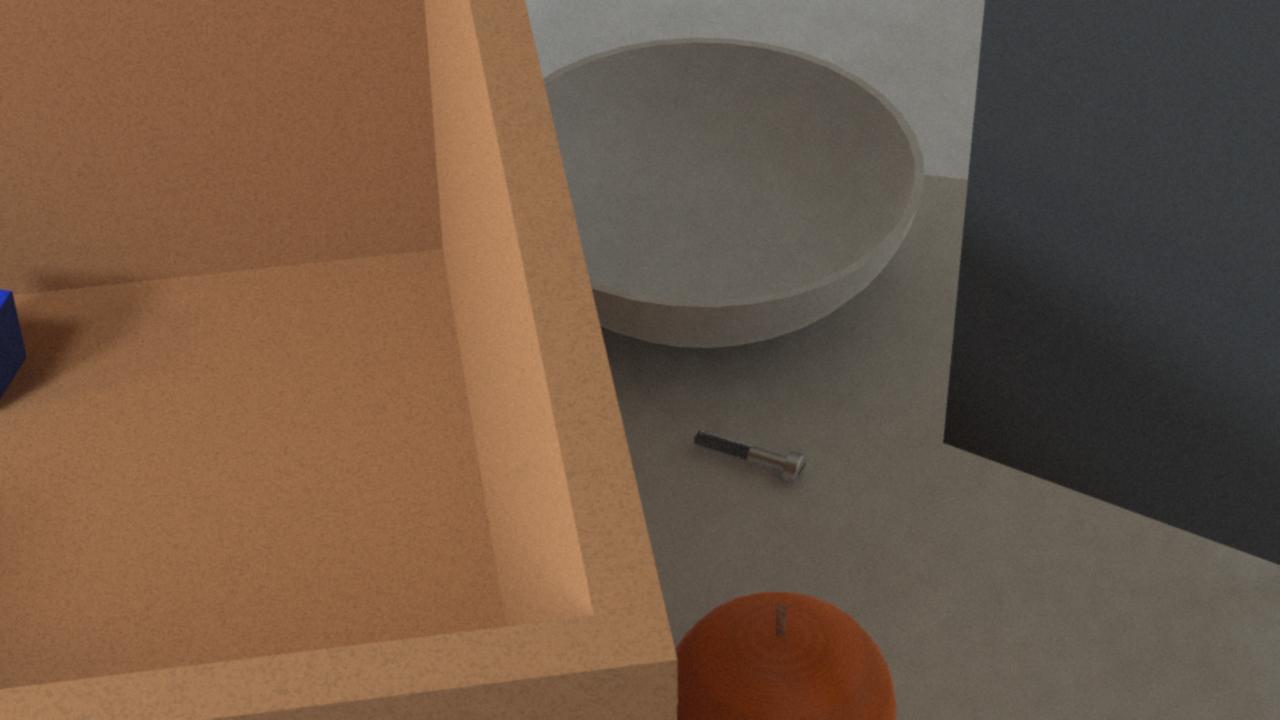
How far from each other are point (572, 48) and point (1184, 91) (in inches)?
66.88

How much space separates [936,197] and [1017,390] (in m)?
0.28

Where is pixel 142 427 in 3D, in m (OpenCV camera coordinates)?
(-0.155, 0.021, 0.818)

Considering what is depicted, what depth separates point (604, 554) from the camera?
473mm

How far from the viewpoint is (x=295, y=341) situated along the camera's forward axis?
0.85 metres

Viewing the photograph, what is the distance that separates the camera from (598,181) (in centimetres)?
89.5

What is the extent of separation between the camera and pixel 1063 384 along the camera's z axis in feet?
2.06

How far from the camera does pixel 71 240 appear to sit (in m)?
0.86

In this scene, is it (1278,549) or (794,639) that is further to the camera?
(794,639)

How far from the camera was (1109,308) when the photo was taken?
0.61 meters

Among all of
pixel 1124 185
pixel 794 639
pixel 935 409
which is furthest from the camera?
pixel 935 409

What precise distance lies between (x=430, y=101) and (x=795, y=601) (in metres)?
0.24

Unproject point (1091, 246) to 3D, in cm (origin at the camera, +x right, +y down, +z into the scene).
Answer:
(10.3, -2.6, 59.9)

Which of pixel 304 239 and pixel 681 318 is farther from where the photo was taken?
pixel 304 239

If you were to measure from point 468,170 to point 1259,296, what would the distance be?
212mm

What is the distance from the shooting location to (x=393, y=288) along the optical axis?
868 millimetres

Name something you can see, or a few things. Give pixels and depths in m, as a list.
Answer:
- bolt [756,455]: 0.801 m

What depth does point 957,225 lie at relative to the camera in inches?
35.23
